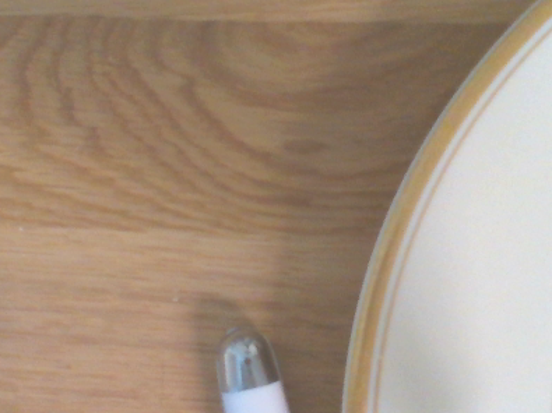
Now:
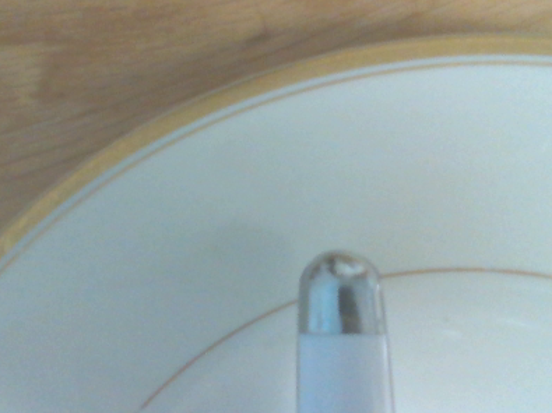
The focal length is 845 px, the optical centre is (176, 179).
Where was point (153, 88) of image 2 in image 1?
out of view
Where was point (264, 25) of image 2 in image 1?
out of view
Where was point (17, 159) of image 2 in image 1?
out of view
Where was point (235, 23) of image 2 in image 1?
out of view
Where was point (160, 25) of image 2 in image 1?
out of view
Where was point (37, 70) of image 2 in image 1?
out of view
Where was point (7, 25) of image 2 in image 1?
out of view
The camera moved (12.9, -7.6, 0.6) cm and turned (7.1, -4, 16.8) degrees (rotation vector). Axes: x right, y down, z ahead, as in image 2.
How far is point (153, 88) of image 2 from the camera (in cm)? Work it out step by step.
In image 1: out of view, so can't triangulate
Depth by eye ≈ 18.3 cm
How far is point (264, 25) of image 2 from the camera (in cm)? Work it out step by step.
In image 1: out of view, so can't triangulate
Depth by eye ≈ 18.0 cm
